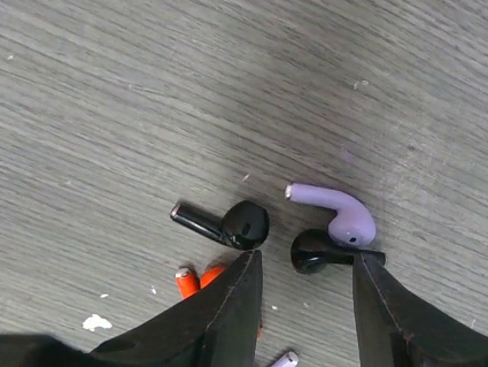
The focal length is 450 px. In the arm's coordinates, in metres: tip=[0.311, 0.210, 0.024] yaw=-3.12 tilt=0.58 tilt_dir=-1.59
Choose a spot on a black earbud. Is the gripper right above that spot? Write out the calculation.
Black earbud: pixel (244, 226)
Going straight down, the gripper lands at: (306, 257)
Gap right in the image ≈ -0.021 m
Gap up in the image ≈ 0.011 m
Image right, in the arm's axes = (cos(yaw), sin(yaw)) = (cos(-3.12), sin(-3.12)) = (-1.000, -0.022)
Image up, in the arm's axes = (-sin(yaw), cos(yaw)) = (0.022, -1.000)
Move = gap right * image right + gap up * image up = -0.021 * (-1.000, -0.022) + 0.011 * (0.022, -1.000) = (0.021, -0.011) m
Goal = tip + move = (0.311, 0.210) + (0.021, -0.011) = (0.332, 0.199) m
Distance to move = sqrt(0.021^2 + (-0.011)^2) = 0.024 m
Lined up (within 0.02 m)? 0.024 >= 0.02, so no
